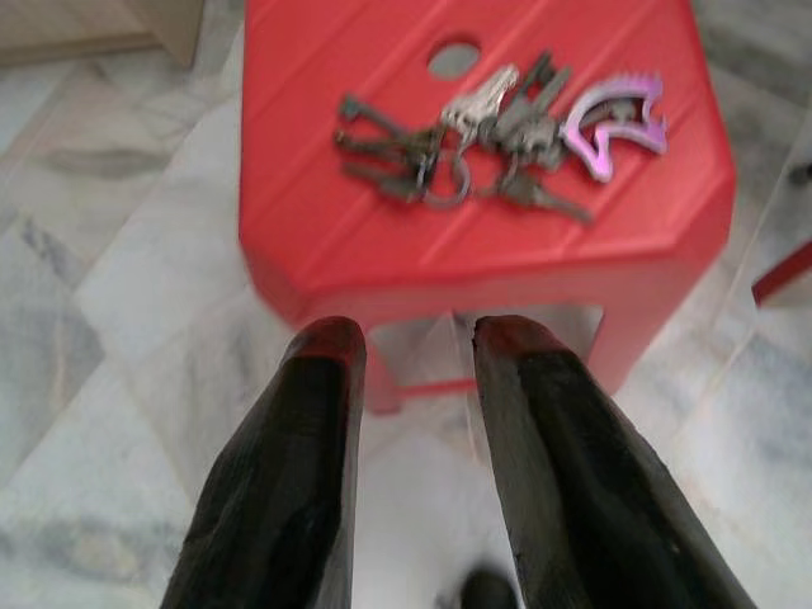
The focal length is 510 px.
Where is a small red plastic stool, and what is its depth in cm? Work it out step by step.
Pixel: (382, 260)
Opposite edges: (239, 196), (732, 196)
Apparent size = 732 - 239 = 493 px
Real size: about 27.8 cm
Depth = focal length * real size / apparent size = 510 * 27.8 / 493 = 28.8 cm
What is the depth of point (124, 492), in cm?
72.8
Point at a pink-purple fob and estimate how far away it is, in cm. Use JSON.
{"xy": [602, 154], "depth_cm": 26.8}
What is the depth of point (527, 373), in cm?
6.9
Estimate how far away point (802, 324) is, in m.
0.660
